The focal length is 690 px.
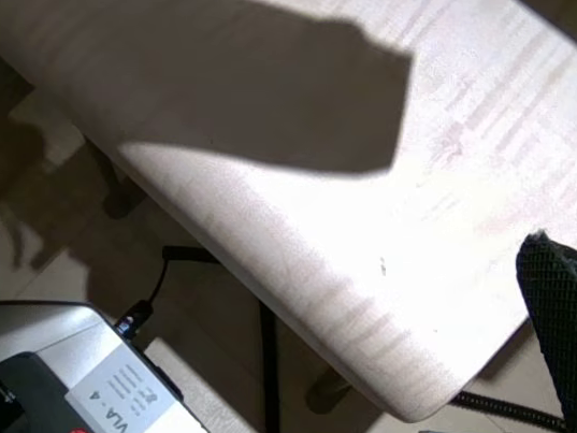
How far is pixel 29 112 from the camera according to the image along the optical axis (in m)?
1.192

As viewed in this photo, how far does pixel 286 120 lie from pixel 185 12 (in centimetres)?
8.8

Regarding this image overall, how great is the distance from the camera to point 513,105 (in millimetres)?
397

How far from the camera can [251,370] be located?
3.640 feet

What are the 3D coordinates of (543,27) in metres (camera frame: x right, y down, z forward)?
(0.139, -0.104, 0.413)

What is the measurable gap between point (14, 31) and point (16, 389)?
0.548 m

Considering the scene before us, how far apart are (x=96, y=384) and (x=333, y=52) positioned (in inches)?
22.59

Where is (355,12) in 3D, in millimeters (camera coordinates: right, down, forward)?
(36, -115, 408)

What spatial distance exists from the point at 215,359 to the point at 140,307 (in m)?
0.230

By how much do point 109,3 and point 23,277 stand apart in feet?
2.665

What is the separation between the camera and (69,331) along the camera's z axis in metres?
0.834

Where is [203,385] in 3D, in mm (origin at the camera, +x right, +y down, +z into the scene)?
(-137, 270, 1092)

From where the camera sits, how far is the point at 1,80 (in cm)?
120.8

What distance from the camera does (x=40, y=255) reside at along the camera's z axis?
3.667 ft

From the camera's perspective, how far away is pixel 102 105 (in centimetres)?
39.2

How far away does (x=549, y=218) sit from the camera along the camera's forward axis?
37.9 cm

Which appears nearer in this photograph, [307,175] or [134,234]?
[307,175]

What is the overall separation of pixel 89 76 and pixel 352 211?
167mm

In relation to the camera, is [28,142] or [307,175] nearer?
[307,175]

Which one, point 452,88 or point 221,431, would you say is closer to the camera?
point 452,88

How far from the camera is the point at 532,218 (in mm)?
378
